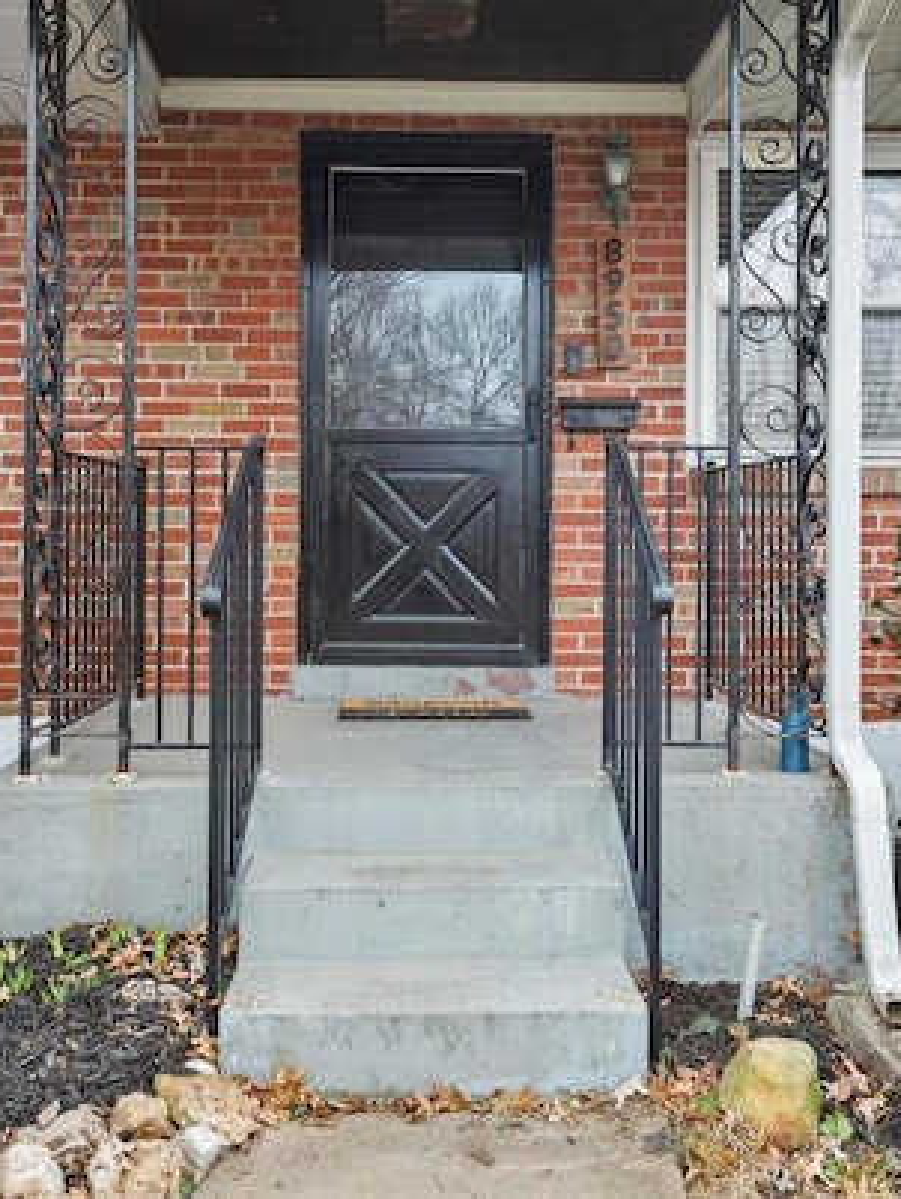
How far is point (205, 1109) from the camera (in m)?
2.230
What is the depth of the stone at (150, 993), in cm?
265.0
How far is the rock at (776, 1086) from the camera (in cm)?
225.4
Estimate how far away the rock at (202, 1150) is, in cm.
212.3
